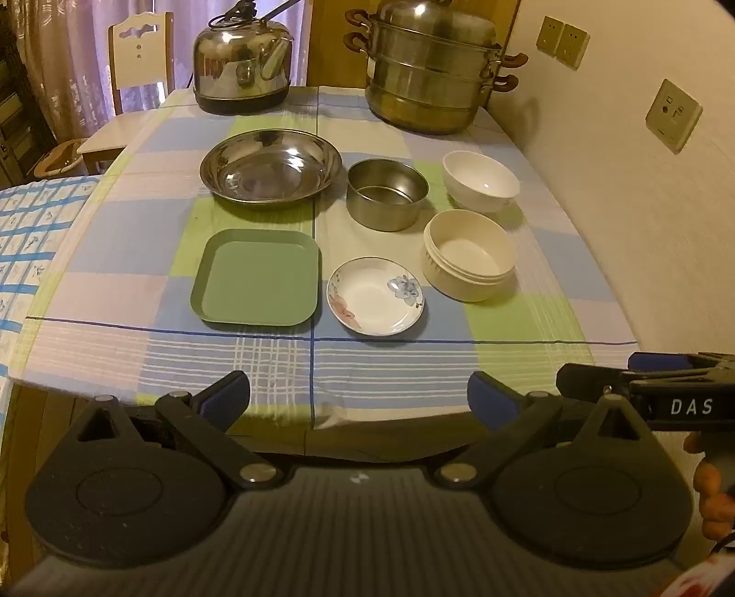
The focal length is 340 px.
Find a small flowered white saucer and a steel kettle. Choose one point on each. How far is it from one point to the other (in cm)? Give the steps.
Small flowered white saucer: pixel (375, 295), depth ≈ 37.9 cm
Steel kettle: pixel (242, 64), depth ≈ 54.4 cm
Offset across the image ≈ 51.9 cm
Depth offset = 54.4 - 37.9 = 16.5 cm
Distance = √(offset across the image² + depth offset²) = √(51.9² + 16.5²) = 54.5 cm
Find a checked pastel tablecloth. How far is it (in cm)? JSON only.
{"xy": [115, 294], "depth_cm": 33.3}
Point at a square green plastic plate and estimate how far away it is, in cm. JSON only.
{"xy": [257, 278], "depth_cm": 37.7}
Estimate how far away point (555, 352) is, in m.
0.36
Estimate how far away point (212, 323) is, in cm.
33.4
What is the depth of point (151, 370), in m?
0.29
